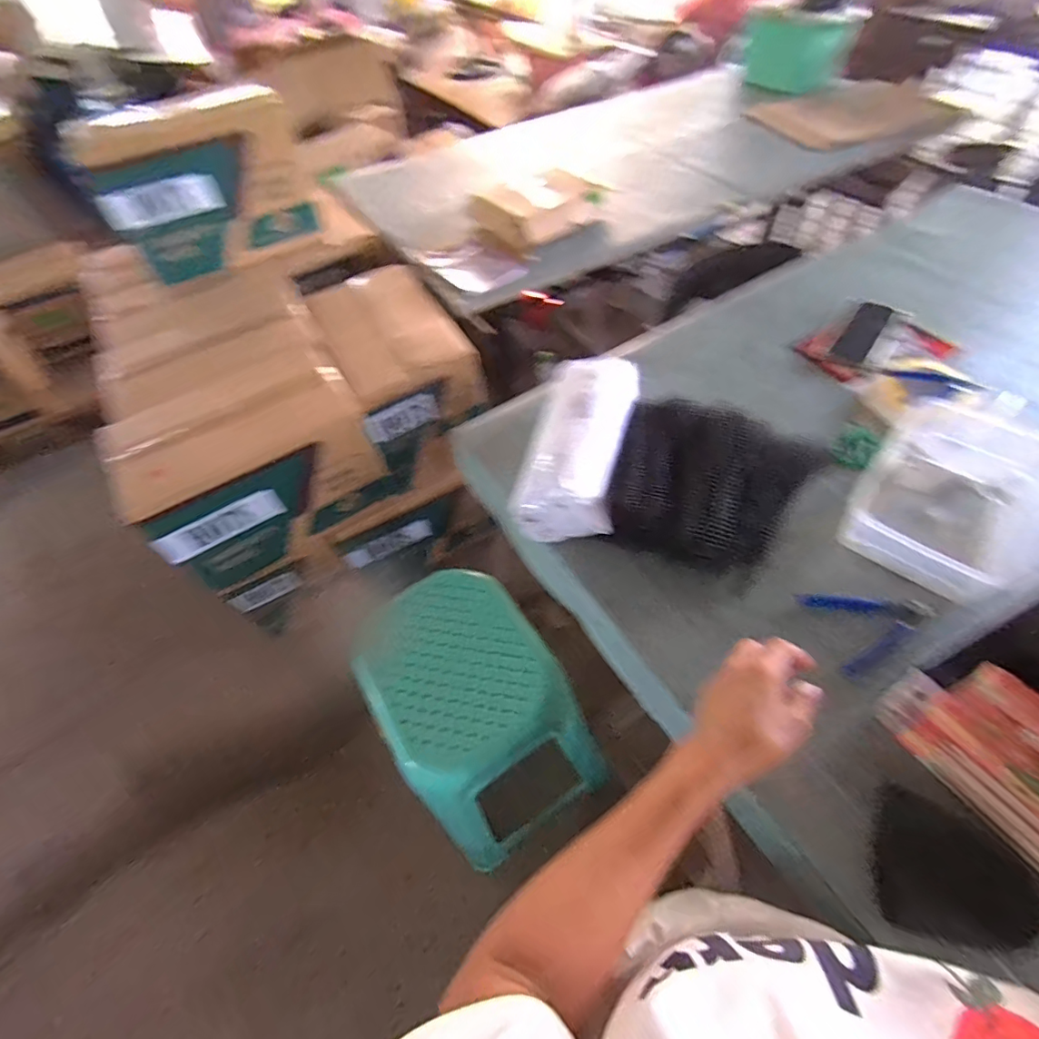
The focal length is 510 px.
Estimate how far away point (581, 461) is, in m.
0.590
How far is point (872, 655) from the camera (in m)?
0.514
